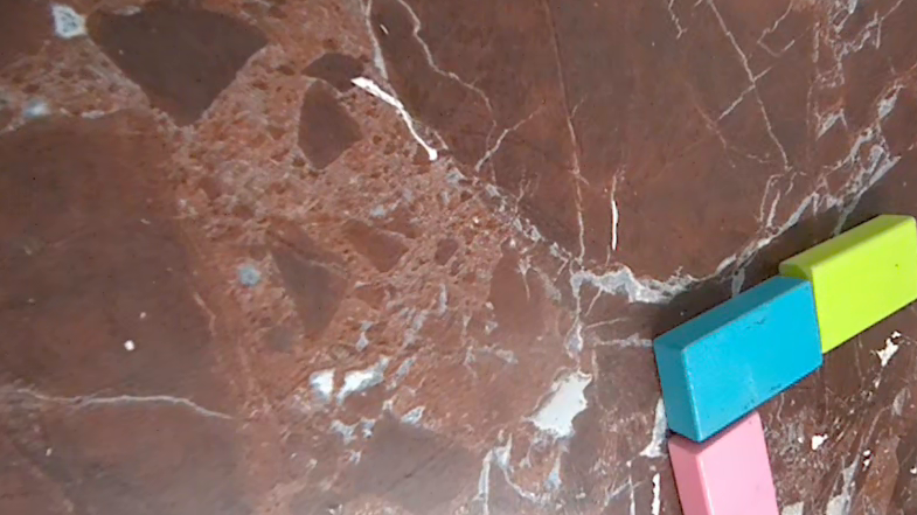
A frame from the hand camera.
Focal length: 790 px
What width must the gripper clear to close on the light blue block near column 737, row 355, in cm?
around 3.5 centimeters
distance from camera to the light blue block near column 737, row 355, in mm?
around 248 millimeters
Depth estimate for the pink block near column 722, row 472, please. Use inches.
around 9.7 inches
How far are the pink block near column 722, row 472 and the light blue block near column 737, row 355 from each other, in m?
around 0.035 meters
